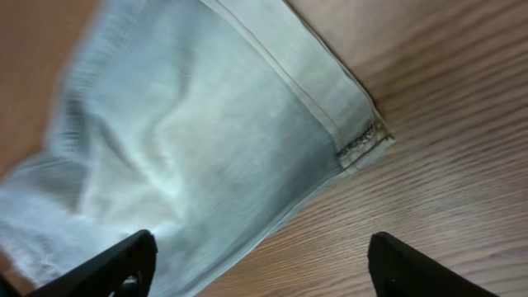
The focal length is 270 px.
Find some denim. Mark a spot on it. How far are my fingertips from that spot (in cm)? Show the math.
Where the fingertips would meet: at (260, 245), depth: about 9.5 cm
Denim: at (217, 119), depth: about 22.3 cm
Forward = object depth - fingertip depth = 22.3 - 9.5 = 12.8 cm
Right of the fingertips: about -3.6 cm
Down from the fingertips: about -5.8 cm
Total distance = sqrt(forward^2 + right^2 + down^2) = sqrt(12.8^2 + (-3.6)^2 + (-5.8)^2) = 14.5 cm
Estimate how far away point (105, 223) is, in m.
0.333
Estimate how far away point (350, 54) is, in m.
0.173
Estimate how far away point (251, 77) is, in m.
0.200
